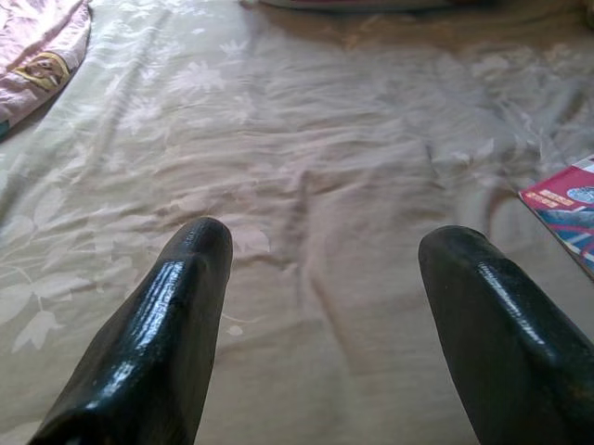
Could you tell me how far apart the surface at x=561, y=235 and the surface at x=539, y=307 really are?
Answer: 32.5 centimeters
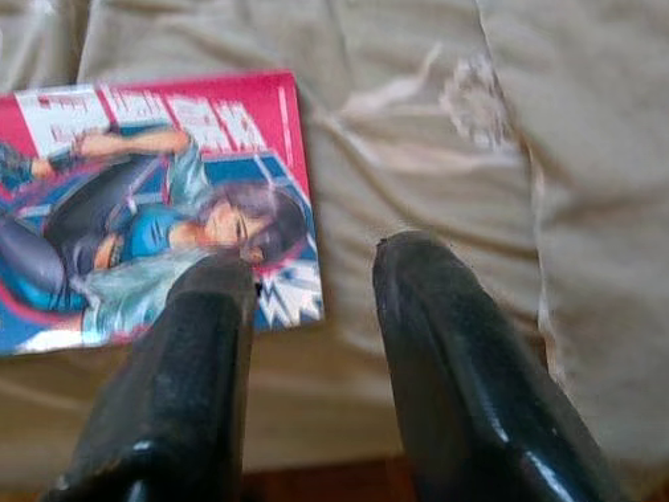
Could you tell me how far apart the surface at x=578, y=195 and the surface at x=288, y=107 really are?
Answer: 15.8 centimeters
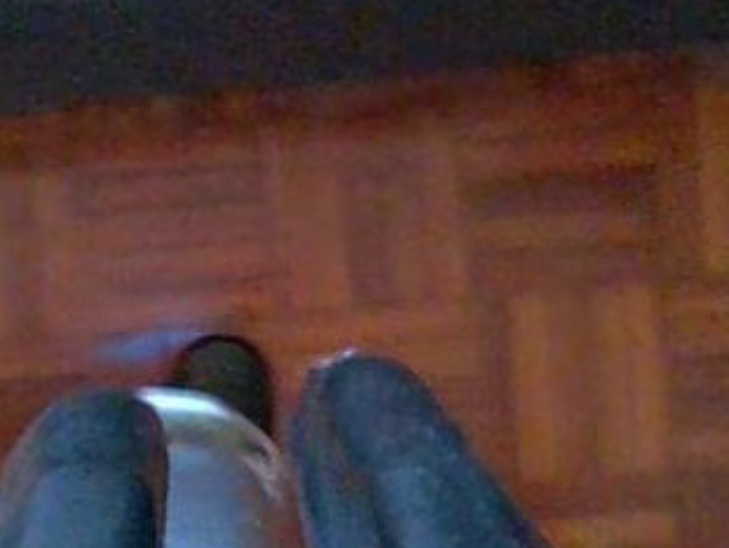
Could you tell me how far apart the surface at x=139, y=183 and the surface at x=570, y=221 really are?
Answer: 29.6 centimeters
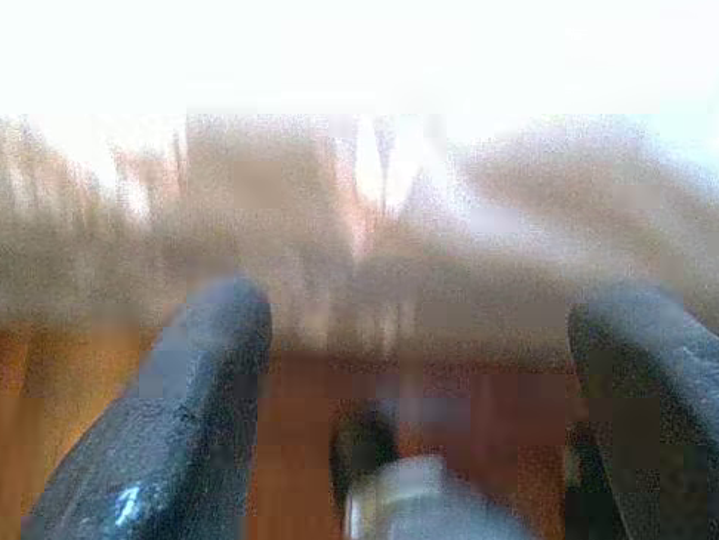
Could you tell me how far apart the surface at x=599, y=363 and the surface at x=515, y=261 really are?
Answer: 17.7 centimeters
